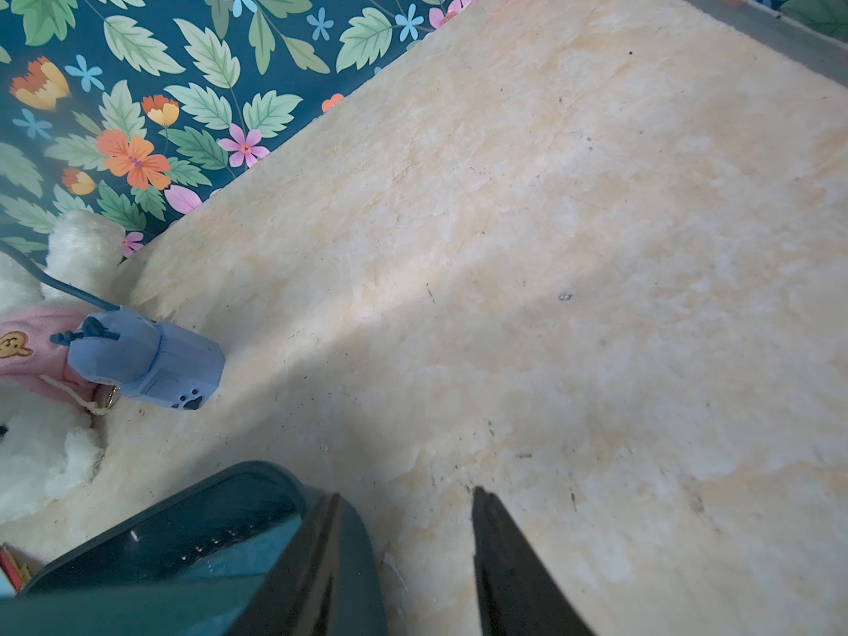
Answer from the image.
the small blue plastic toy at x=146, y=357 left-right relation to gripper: Left
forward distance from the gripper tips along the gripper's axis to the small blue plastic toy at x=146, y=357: 161 mm
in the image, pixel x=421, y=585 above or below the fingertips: Below
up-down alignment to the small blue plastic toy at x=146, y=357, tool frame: Down 62 mm
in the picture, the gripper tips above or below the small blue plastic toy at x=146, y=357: Below
